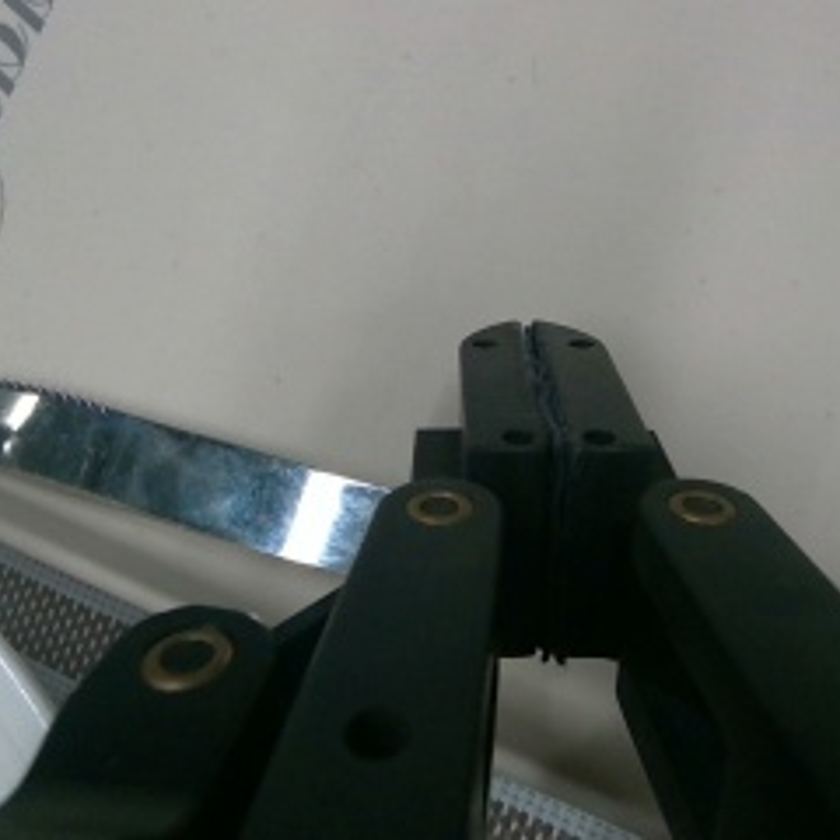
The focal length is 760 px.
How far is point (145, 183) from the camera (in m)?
0.132
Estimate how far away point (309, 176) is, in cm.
12.6
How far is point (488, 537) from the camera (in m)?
0.072
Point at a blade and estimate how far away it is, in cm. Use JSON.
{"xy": [117, 460], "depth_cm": 12.0}
